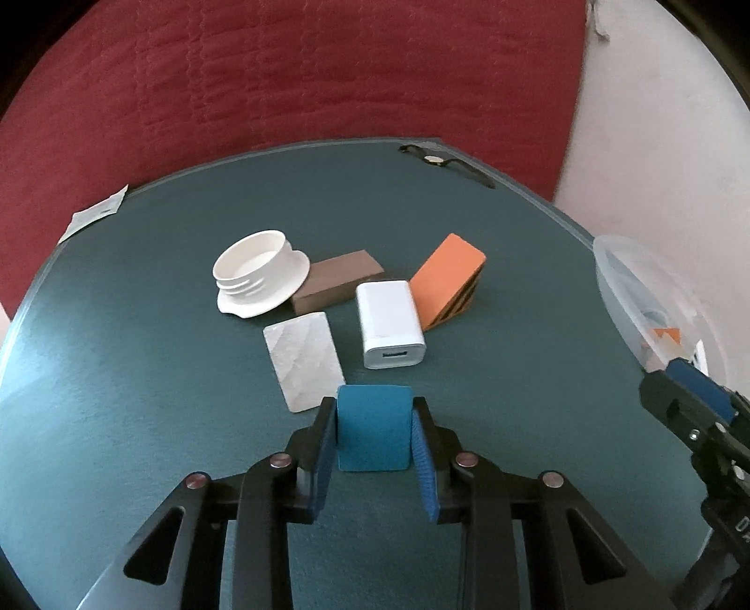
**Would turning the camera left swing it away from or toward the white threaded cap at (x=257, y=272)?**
toward

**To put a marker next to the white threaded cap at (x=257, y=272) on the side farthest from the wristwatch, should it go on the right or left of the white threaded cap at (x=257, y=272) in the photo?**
left

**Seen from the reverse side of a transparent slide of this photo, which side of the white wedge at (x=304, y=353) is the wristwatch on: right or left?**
left

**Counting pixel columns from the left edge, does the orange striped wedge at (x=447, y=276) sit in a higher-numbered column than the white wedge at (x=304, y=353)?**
yes

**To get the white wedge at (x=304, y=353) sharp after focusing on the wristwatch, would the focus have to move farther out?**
no

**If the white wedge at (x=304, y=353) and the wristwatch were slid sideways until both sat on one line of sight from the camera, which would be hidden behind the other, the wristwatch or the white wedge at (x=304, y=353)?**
the wristwatch

